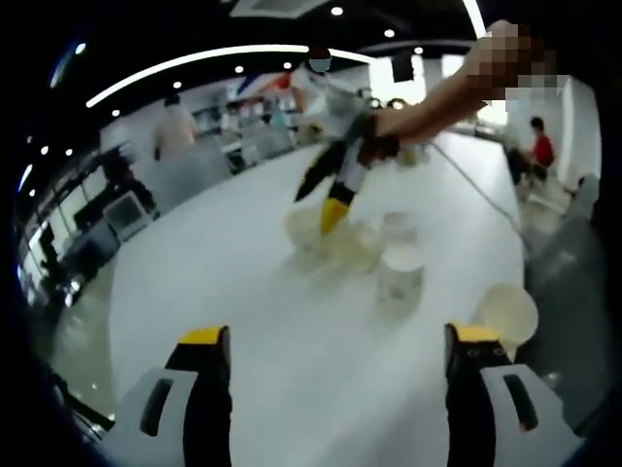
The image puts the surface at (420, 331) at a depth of 22.6 centimetres.
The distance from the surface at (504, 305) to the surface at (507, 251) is 24.6 centimetres.
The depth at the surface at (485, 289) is 25.1 centimetres.
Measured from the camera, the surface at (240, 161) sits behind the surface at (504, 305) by 225.3 centimetres.
